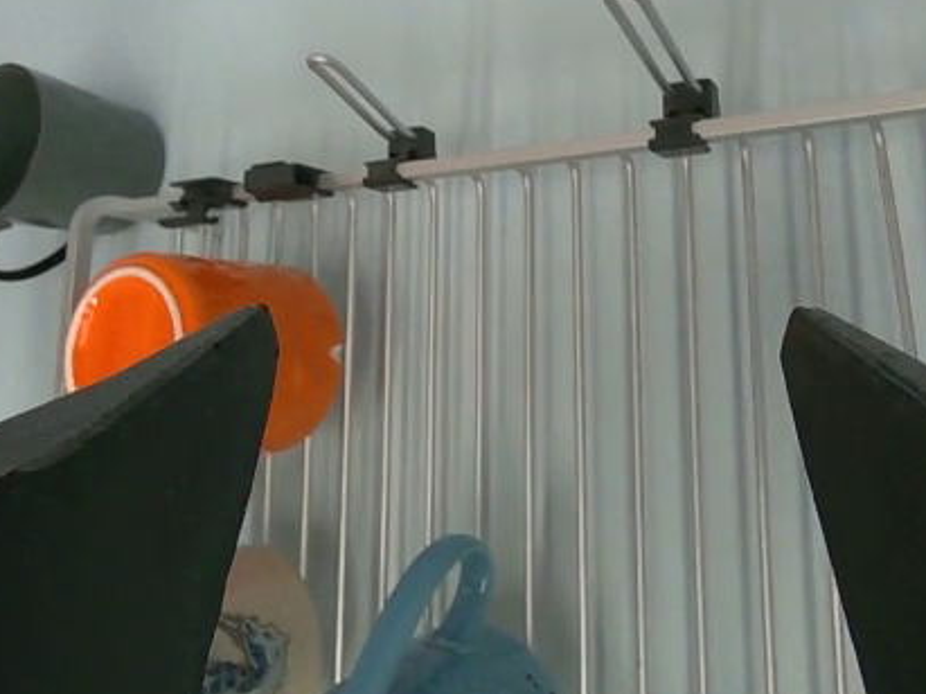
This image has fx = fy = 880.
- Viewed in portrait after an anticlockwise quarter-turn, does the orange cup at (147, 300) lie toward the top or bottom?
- bottom
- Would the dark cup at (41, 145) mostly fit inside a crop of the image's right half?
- no
